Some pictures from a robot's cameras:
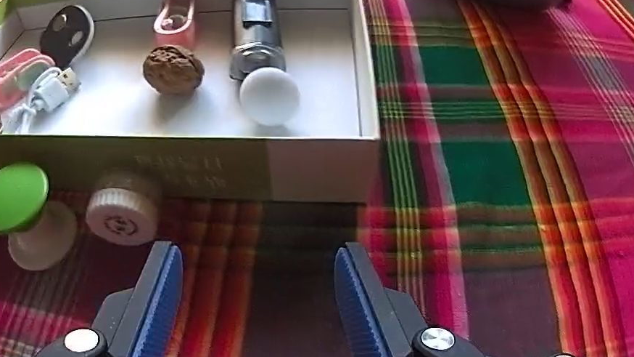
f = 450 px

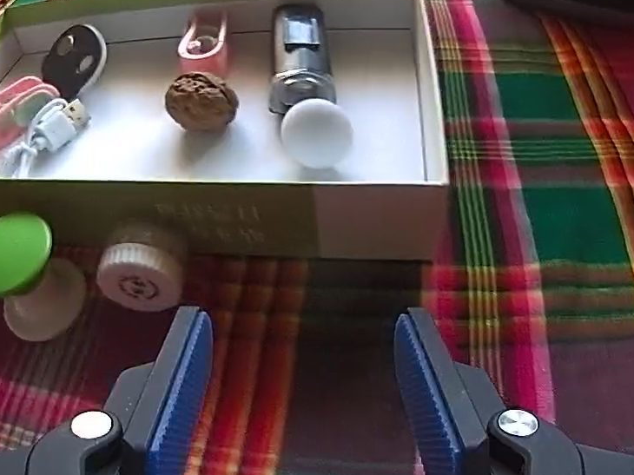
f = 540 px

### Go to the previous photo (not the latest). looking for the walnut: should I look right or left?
left

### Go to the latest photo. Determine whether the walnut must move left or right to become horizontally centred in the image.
right

